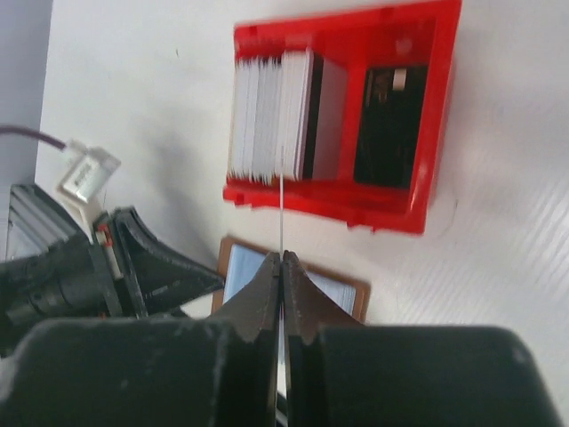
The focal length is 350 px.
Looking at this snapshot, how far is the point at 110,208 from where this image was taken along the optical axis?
46.9 centimetres

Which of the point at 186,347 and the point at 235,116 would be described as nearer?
the point at 186,347

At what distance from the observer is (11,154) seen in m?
0.600

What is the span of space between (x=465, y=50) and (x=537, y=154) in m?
0.082

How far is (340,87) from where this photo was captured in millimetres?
262

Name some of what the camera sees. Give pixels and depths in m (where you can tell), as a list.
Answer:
- stacked cards (267, 116): 0.247 m
- credit card (282, 209)
- red bin (427, 132): 0.176 m

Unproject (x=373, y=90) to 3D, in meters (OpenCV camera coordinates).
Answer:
(0.066, -0.095, 0.257)

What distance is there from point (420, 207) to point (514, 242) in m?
0.091

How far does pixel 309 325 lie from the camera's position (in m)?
0.075

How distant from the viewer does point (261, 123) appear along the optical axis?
0.818ft

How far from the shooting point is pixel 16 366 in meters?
0.032

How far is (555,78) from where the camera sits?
8.02 inches

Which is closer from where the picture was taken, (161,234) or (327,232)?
(327,232)

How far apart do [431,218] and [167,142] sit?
0.958ft

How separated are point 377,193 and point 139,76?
32.7cm

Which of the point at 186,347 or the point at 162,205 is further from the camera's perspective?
the point at 162,205

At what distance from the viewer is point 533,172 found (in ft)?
0.701

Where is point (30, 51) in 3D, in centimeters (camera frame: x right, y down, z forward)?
(-41.1, -26.9, 55.4)
